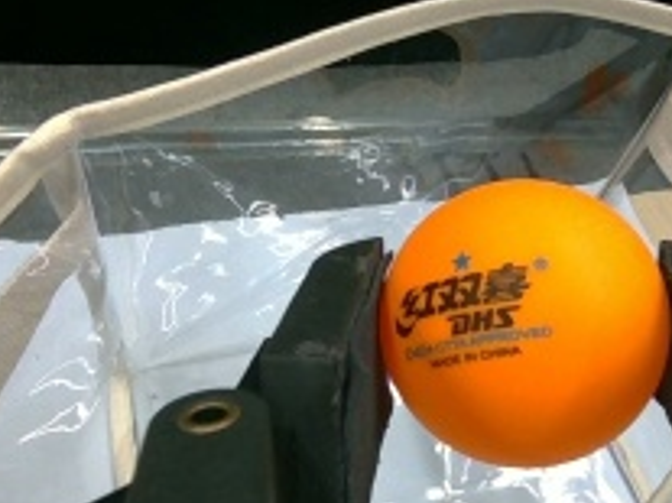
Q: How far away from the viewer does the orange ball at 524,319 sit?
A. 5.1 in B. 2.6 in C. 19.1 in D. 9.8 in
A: B.
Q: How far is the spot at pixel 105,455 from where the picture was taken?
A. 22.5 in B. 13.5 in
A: B.
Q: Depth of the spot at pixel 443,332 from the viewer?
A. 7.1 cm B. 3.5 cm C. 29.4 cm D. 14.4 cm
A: A.
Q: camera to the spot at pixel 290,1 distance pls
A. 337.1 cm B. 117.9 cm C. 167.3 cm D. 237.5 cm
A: B.
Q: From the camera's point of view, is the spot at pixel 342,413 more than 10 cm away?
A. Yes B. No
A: B.
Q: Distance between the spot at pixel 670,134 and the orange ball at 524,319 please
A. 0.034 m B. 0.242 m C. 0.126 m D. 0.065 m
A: B.
